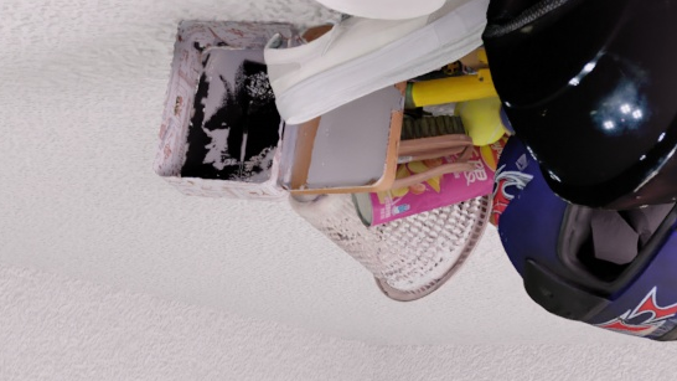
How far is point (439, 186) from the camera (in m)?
1.289
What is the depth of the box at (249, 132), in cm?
116.1
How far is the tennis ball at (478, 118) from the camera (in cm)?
130.4
